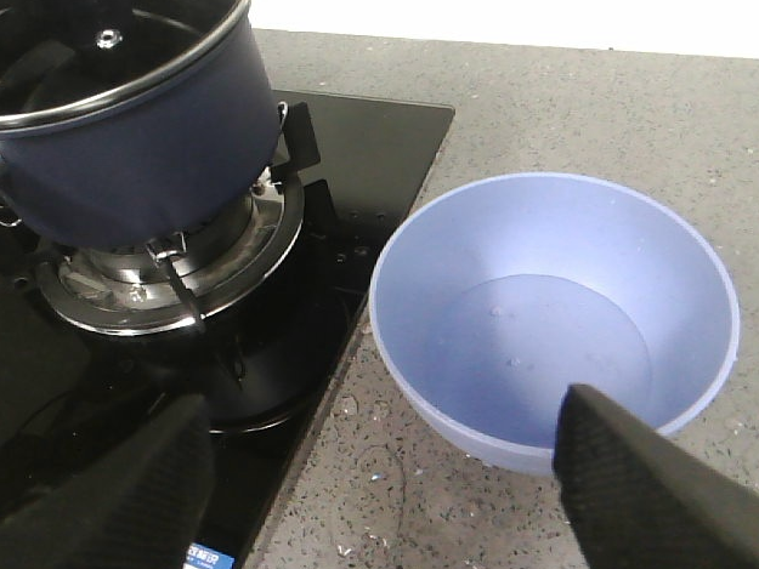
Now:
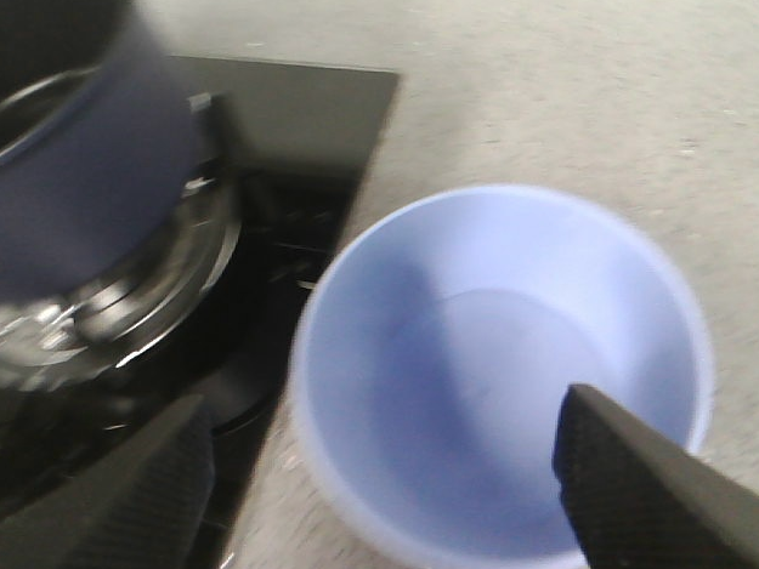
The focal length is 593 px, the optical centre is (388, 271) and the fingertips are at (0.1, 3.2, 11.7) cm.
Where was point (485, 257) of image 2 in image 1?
[530, 242]
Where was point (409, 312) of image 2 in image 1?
[460, 289]
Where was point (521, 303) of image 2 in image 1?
[562, 285]
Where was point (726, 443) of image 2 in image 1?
[755, 416]
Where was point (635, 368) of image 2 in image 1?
[666, 344]
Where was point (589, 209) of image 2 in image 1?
[634, 193]
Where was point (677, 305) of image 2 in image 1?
[719, 278]
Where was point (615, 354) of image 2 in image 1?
[647, 331]
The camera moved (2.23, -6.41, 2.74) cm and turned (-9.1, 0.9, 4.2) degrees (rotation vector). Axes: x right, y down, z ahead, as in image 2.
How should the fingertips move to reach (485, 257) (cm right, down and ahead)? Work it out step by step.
Same point in image 1: (530, 242)
Lens distortion: small
Without the rotation = (530, 242) rotated by (9.1, -0.9, -4.2) degrees = (517, 136)
Shift in y = 136 - 257 = -121 px
Pixels from centre = 136 - 271 = -135 px
Depth = (focal length * move down - pixels from centre * move ahead) / shift = (593 * (-6.41) - (-135) * 2.74) / (-121) = (-3801.13 - (-369.9)) / (-121) = -3431.23 / (-121) = 28.4 cm
Right of the camera = (x - centre x) * depth / focal length = (485 - 388) * 28.4 / 593 = 4.6 cm
Down from the camera = (y - centre y) * depth / focal length = (257 - 271) * 28.4 / 593 = -0.7 cm
From the fingertips = (right, down, depth) - fingertips = (4.6, -0.7, 28.4) - (0.1, 3.2, 11.7) = (4.5, -3.9, 16.7) cm
Between the fingers? no
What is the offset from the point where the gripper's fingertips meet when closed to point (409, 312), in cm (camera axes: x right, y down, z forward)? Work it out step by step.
Same point in image 1: (460, 289)
Lens distortion: small
Without the rotation = (460, 289) rotated by (9.1, -0.9, -4.2) degrees = (449, 189)
Shift in y = 189 - 312 = -123 px
Pixels from centre = 189 - 271 = -82 px
Depth = (focal length * move down - pixels from centre * move ahead) / shift = (593 * (-6.41) - (-82) * 2.74) / (-123) = (-3801.13 - (-224.68)) / (-123) = -3576.45 / (-123) = 29.1 cm
Right of the camera = (x - centre x) * depth / focal length = (409 - 388) * 29.1 / 593 = 1.0 cm
Down from the camera = (y - centre y) * depth / focal length = (312 - 271) * 29.1 / 593 = 2.0 cm
From the fingertips = (right, down, depth) - fingertips = (1.0, 2.0, 29.1) - (0.1, 3.2, 11.7) = (0.9, -1.2, 17.4) cm
Between the fingers? no
